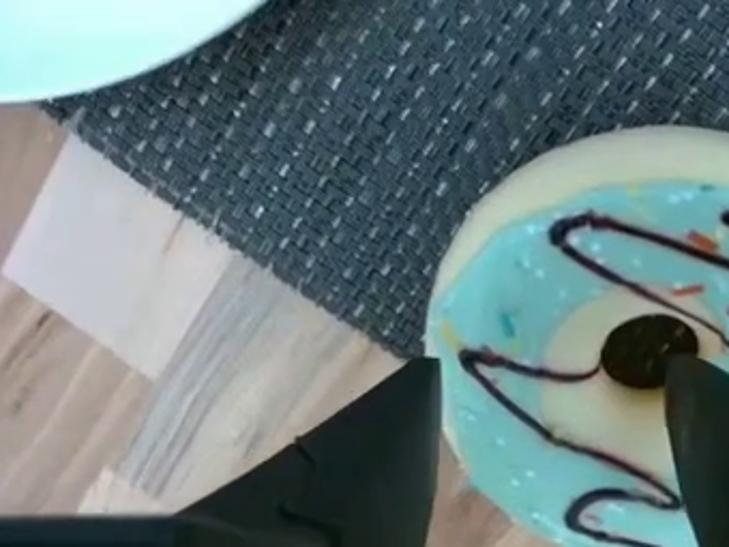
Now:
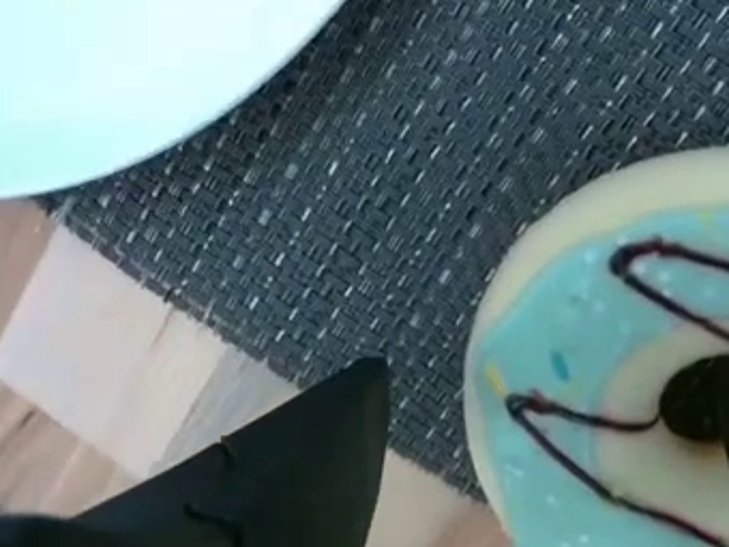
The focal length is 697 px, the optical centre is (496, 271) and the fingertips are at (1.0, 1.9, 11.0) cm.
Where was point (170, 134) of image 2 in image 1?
[172, 48]
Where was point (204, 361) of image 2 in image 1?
[213, 266]
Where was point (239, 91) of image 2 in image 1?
[239, 9]
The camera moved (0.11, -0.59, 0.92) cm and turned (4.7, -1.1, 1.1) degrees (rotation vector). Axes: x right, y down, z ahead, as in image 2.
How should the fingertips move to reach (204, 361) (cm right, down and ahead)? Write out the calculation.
Same point in image 1: (213, 266)
Lens distortion: small
With the camera's turn undone = (213, 266) rotated by (-4.7, 1.1, -1.1) degrees = (228, 328)
Shift in y = 328 - 361 = -33 px
Pixels from centre = 328 - 271 = 57 px
Depth = (focal length × move down - pixels from centre × move ahead) / shift = (697 × (-0.59) - 57 × 0.92) / (-33) = (-411.23 - 52.44) / (-33) = -463.67 / (-33) = 14.1 cm
Right of the camera = (x - centre x) × depth / focal length = (204 - 496) × 14.1 / 697 = -5.9 cm
Down from the camera = (y - centre y) × depth / focal length = (361 - 271) × 14.1 / 697 = 1.8 cm
From the fingertips = (right, down, depth) - fingertips = (-5.9, 1.8, 14.1) - (1.0, 1.9, 11.0) = (-6.9, -0.1, 3.1) cm
Between the fingers? no
